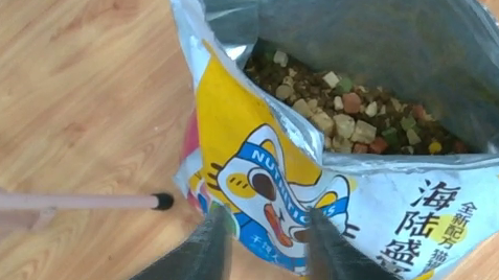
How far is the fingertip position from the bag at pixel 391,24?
Roughly 208 mm.

